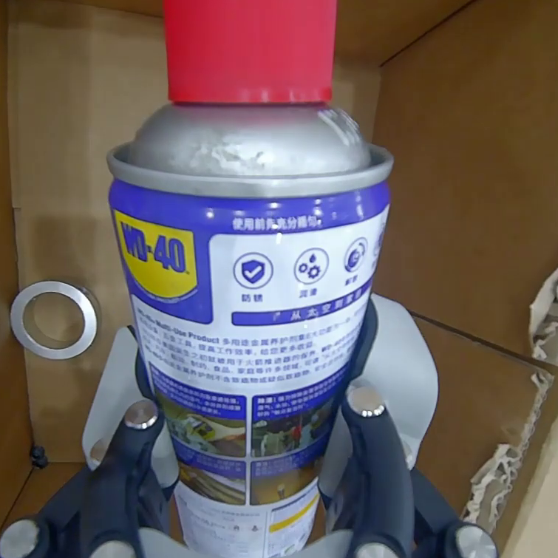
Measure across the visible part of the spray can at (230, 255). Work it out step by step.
Physical size ≈ 5.6 cm
Edges: (120, 255), (378, 255)
Size in pixels = 378 - 120 = 258 px
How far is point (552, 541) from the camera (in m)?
0.129
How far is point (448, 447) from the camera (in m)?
0.158
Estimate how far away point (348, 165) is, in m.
0.066
